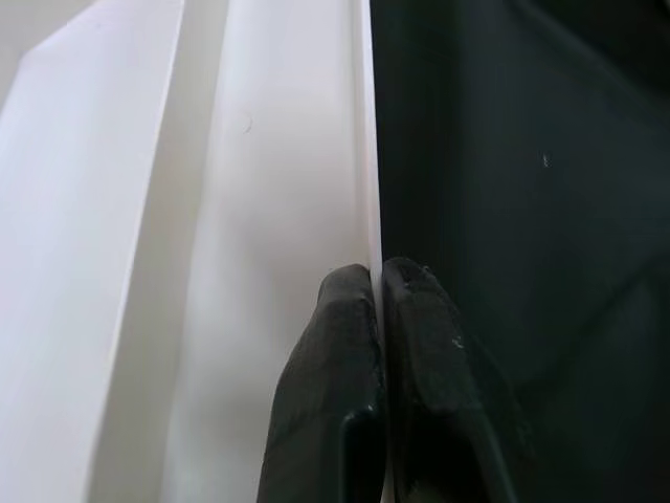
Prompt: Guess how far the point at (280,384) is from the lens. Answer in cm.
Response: Roughly 6.7 cm.

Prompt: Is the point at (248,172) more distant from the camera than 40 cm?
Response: no

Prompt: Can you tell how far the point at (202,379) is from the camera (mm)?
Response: I'd say 124 mm.

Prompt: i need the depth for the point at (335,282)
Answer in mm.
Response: I'd estimate 83 mm.

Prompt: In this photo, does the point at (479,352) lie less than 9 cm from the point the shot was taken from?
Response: yes

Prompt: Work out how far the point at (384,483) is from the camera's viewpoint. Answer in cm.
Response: It's roughly 6.8 cm from the lens.

